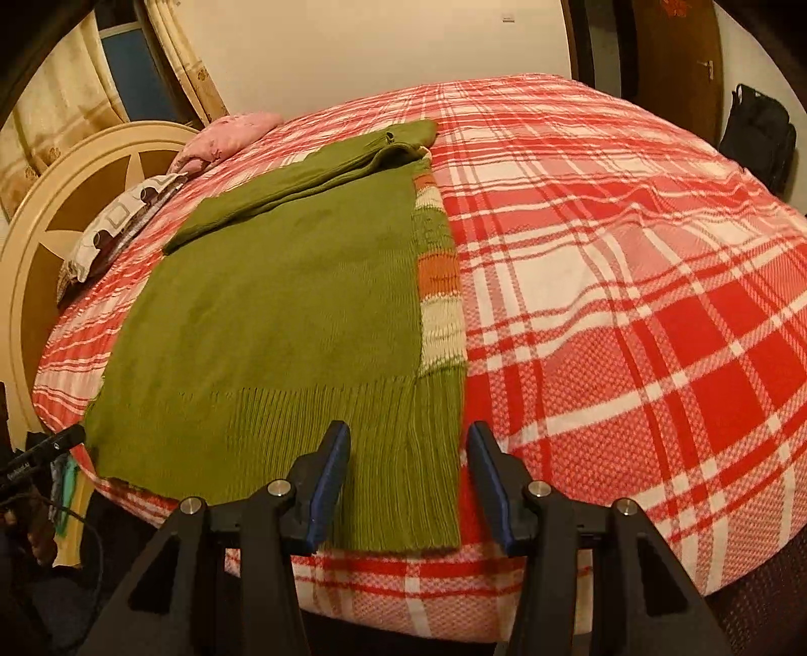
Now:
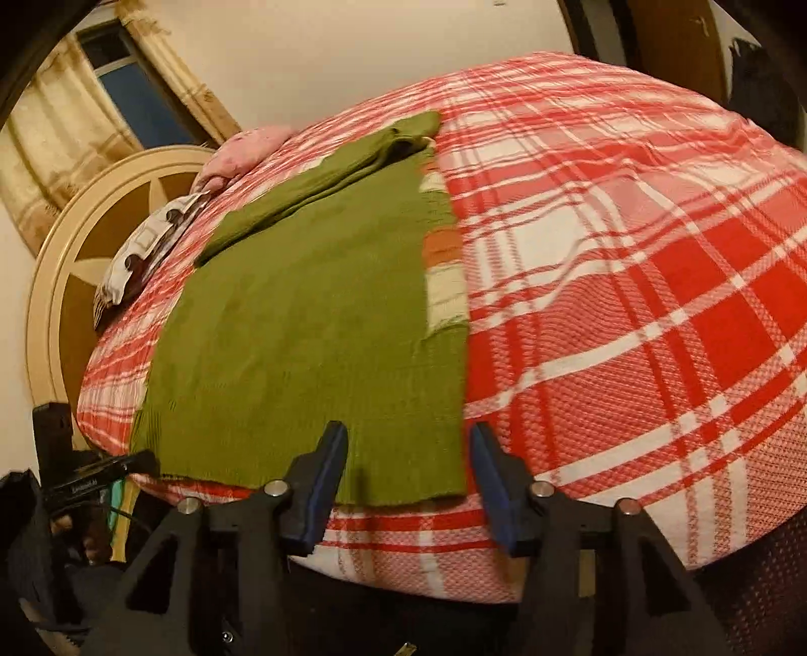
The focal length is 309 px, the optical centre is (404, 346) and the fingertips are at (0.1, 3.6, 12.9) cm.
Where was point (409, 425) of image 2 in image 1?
[398, 469]
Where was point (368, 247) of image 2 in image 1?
[356, 260]
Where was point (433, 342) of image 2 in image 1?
[427, 382]
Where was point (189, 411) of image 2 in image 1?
[148, 417]
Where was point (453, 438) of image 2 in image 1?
[448, 489]
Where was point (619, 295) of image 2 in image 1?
[623, 351]
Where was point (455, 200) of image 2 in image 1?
[452, 221]
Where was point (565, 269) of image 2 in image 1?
[570, 316]
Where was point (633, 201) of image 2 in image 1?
[640, 249]
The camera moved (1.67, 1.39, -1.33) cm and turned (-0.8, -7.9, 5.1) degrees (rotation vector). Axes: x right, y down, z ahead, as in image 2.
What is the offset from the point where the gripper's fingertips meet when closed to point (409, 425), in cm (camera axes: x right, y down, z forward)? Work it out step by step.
Same point in image 1: (398, 469)
Lens distortion: small
Without the rotation = (398, 469) rotated by (0.8, 7.9, -5.1) degrees = (451, 463)
Shift in x = 451 − 409 = 42 px
Pixels from centre = 451 − 404 = 47 px
Depth = (focal length × move right − pixels from centre × move ahead) / shift = (309 × 1.67 − 47 × (-1.33)) / 42 = (516.03 − (-62.51)) / 42 = 578.54 / 42 = 13.8 cm
Right of the camera = (x − centre x) × depth / focal length = (409 − 404) × 13.8 / 309 = 0.2 cm
Down from the camera = (y − centre y) × depth / focal length = (425 − 346) × 13.8 / 309 = 3.5 cm
Offset = (right, down, depth) − fingertips = (0.2, 3.5, 13.8) − (0.1, 3.6, 12.9) = (0.1, -0.1, 0.9) cm
If I closed now, would that point be between the fingertips? maybe
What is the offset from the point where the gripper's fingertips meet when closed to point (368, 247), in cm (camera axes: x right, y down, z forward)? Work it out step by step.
Same point in image 1: (356, 260)
Lens distortion: small
Without the rotation = (356, 260) rotated by (0.8, 7.9, -5.1) degrees = (391, 259)
Shift in x = 391 − 368 = 23 px
Pixels from centre = 391 − 404 = -13 px
Depth = (focal length × move right − pixels from centre × move ahead) / shift = (309 × 1.67 − (-13) × (-1.33)) / 23 = (516.03 − 17.29) / 23 = 498.74 / 23 = 21.7 cm
Right of the camera ≈ -2.6 cm
Down from the camera ≈ -7.3 cm
Offset = (right, down, depth) − fingertips = (-2.6, -7.3, 21.7) − (0.1, 3.6, 12.9) = (-2.7, -10.9, 8.8) cm
If I closed now, would that point be between the fingertips? no
